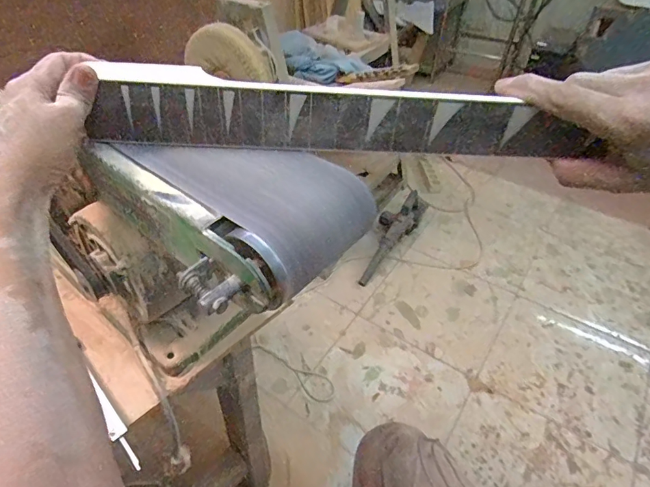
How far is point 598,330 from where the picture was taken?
4.846 feet

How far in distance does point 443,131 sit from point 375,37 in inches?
53.43

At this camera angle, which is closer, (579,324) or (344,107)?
(344,107)

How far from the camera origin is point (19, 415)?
19.1 cm

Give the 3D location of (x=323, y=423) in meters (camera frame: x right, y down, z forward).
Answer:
(-0.008, 0.492, 1.184)

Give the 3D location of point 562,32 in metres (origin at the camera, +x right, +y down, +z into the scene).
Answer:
(1.122, -1.011, 2.185)

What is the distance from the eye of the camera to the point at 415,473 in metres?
0.59

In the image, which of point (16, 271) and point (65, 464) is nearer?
point (65, 464)

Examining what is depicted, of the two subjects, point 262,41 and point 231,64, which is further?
point 262,41

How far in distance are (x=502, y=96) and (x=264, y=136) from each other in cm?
17.9

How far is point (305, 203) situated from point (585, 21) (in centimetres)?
227.1

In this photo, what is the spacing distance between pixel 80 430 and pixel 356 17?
63.42 inches

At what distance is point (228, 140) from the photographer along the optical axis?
1.150 feet

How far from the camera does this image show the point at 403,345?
1.37 metres

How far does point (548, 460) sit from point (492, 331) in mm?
388

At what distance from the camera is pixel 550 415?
124.1 cm

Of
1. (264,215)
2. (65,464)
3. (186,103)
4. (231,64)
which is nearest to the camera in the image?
(65,464)

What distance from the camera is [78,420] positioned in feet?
0.70

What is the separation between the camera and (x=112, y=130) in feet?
1.14

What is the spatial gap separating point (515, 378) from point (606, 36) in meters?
1.59

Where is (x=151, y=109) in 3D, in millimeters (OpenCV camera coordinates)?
(-139, -107, 333)

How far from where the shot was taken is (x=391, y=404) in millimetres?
1230

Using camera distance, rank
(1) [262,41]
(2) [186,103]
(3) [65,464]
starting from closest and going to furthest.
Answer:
1. (3) [65,464]
2. (2) [186,103]
3. (1) [262,41]
